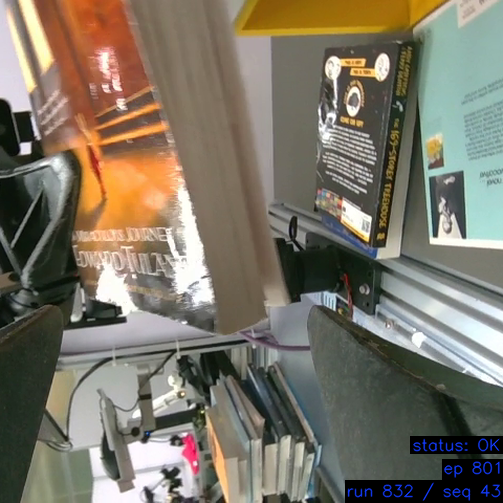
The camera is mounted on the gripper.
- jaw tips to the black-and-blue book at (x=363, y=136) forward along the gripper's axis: 11 inches
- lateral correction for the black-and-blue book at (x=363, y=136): Right: 7 inches
